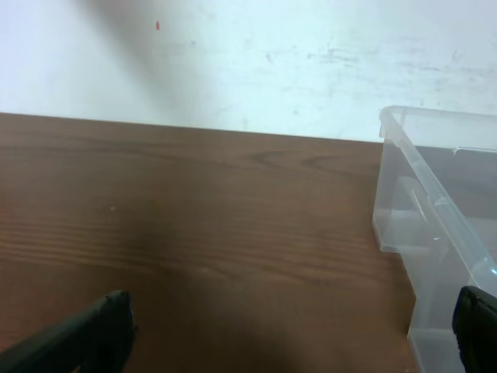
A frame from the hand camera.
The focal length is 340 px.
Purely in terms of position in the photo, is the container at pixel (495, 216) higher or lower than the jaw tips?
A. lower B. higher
B.
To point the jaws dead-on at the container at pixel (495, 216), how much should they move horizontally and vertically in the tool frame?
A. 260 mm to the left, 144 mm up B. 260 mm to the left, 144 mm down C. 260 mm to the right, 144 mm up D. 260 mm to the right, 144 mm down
D.
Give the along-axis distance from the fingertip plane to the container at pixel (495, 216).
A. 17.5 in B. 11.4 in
B.
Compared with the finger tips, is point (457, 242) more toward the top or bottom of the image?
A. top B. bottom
A.
